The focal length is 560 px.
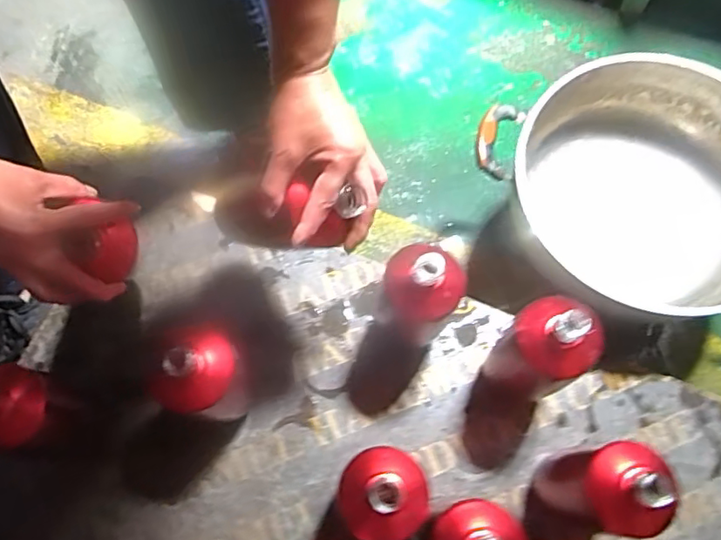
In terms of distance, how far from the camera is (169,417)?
659 mm

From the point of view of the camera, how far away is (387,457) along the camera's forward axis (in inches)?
19.18

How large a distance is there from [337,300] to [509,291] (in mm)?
258

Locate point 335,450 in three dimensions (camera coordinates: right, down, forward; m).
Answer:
(-0.030, 0.210, 0.642)

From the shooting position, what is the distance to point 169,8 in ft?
2.109

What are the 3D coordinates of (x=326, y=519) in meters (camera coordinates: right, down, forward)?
(-0.038, 0.278, 0.612)

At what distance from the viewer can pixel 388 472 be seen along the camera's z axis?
0.478m

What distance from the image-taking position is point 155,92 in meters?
0.919

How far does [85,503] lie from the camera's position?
61.2cm

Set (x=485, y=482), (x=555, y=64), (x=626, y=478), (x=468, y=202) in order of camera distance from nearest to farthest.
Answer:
1. (x=626, y=478)
2. (x=485, y=482)
3. (x=468, y=202)
4. (x=555, y=64)

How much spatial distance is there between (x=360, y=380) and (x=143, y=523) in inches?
11.44

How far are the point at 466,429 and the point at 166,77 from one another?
55.0 centimetres

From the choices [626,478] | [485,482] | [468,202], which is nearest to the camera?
[626,478]

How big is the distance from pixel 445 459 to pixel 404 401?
0.264 feet

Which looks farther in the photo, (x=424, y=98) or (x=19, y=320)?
(x=424, y=98)

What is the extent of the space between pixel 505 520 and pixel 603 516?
0.282 feet

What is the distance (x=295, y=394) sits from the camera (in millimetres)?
662

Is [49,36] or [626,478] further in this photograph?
[49,36]

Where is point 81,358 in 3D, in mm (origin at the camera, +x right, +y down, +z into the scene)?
(-338, 107, 666)

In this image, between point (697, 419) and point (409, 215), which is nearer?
point (697, 419)

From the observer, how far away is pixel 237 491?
624 mm

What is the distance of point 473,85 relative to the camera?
37.49 inches

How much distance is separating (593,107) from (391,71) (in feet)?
1.069
